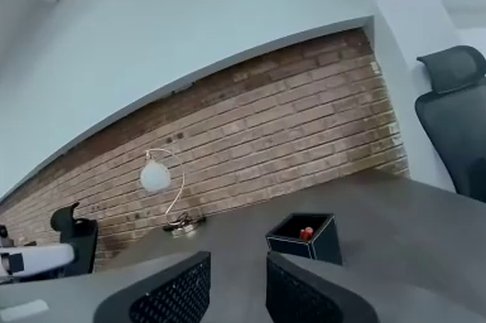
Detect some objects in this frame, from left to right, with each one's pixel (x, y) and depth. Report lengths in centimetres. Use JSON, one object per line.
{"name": "black mesh office chair", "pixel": [82, 234], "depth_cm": 92.4}
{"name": "white globe table lamp", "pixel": [155, 177], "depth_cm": 77.1}
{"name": "black storage box", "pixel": [323, 246], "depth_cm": 25.9}

